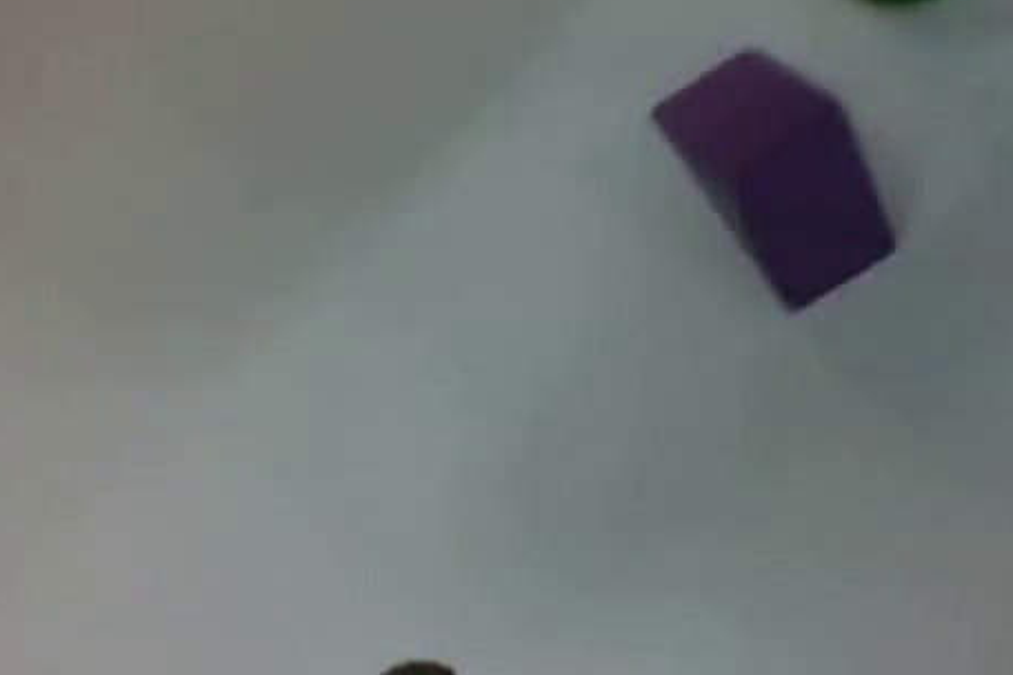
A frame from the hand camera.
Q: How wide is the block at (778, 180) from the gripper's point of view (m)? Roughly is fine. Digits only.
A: 0.03
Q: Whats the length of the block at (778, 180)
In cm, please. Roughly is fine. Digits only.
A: 6
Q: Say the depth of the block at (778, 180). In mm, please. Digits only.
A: 287
